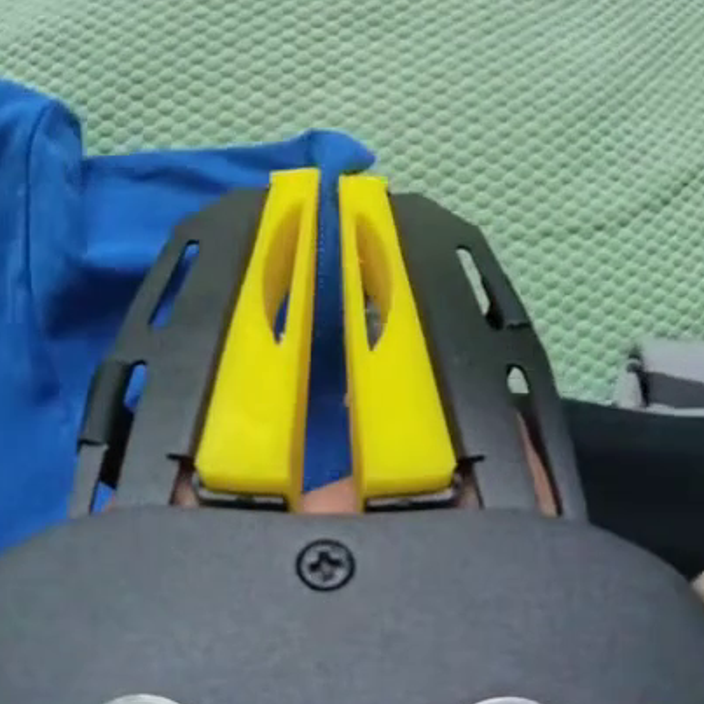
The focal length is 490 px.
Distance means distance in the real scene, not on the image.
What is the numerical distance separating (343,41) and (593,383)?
0.18 metres

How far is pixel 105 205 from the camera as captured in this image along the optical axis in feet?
0.55

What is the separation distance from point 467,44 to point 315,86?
7.2 cm

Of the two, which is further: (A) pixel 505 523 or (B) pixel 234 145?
(B) pixel 234 145

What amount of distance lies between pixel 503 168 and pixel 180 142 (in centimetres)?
13.3

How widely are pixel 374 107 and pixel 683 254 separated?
155 mm

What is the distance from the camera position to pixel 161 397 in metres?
0.07

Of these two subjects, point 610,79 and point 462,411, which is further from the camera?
point 610,79

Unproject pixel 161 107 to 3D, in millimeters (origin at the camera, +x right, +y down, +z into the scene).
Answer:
(-78, -95, 171)

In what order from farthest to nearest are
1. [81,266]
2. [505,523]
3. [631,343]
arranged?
1. [631,343]
2. [81,266]
3. [505,523]

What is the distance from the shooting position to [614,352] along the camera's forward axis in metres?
0.19

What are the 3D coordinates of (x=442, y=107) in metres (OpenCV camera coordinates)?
(0.039, -0.098, 0.180)

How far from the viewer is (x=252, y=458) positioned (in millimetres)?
69

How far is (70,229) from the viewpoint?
0.523 ft

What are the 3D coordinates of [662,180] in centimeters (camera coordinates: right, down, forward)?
(14.4, -6.8, 19.0)

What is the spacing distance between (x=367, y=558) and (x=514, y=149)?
0.589 ft

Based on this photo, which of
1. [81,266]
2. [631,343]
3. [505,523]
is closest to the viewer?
[505,523]

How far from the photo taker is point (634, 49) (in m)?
0.19

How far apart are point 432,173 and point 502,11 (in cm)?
9.1

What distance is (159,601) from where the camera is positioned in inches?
1.99

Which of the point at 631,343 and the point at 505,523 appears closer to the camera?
the point at 505,523

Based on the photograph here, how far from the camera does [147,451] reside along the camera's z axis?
0.07 metres

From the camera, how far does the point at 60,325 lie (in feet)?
0.55
